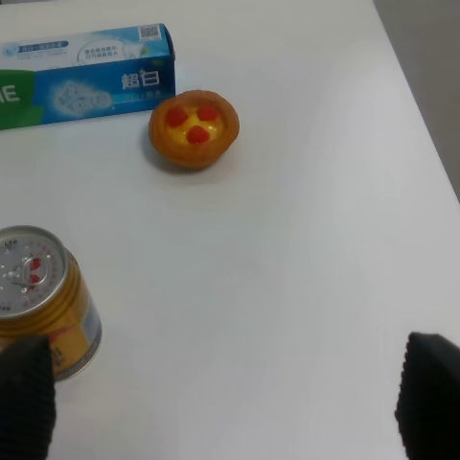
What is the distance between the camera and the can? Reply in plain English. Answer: 319 mm, roughly.
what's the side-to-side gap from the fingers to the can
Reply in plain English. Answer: Something like 100 mm to the left.
